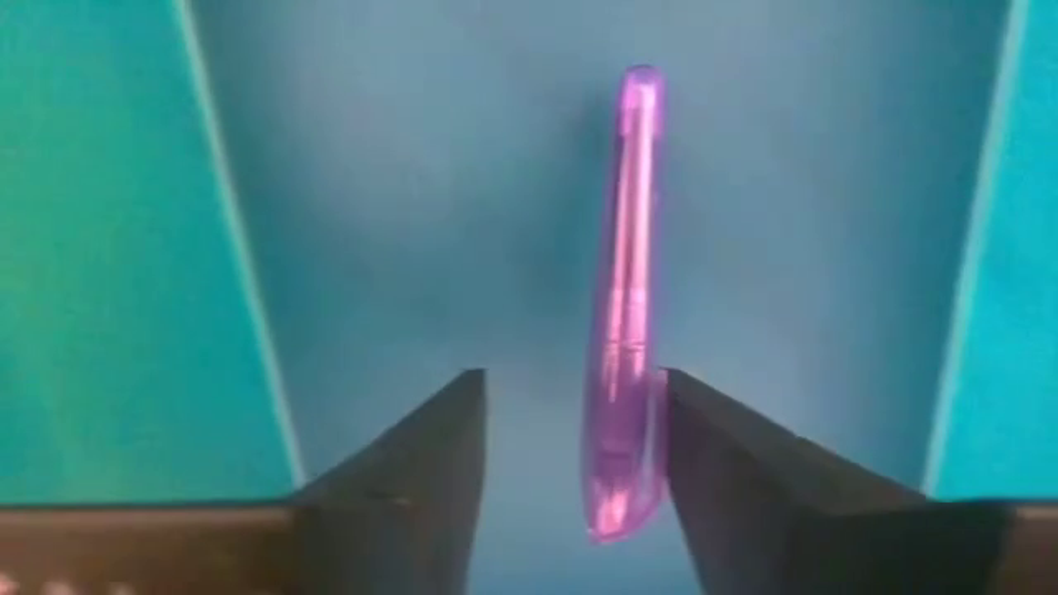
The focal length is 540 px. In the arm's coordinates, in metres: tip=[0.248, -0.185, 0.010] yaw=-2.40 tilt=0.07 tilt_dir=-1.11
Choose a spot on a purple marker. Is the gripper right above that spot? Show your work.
Purple marker: pixel (622, 461)
Where the gripper would land: (565, 349)
Error right in the image ≈ 0.009 m
Error up in the image ≈ -0.010 m
Image right, in the arm's axes = (cos(yaw), sin(yaw)) = (cos(-2.40), sin(-2.40)) = (-0.737, -0.675)
Image up, in the arm's axes = (-sin(yaw), cos(yaw)) = (0.675, -0.737)
Move = error right * image right + error up * image up = 0.009 * (-0.737, -0.675) + (-0.010) * (0.675, -0.737) = (-0.013, 0.001) m
Target = tip + move = (0.248, -0.185) + (-0.013, 0.001) = (0.235, -0.184) m
Distance to move = sqrt((-0.013)^2 + 0.001^2) = 0.013 m
Lined up (within 0.02 m)? 0.013 < 0.02, so yes
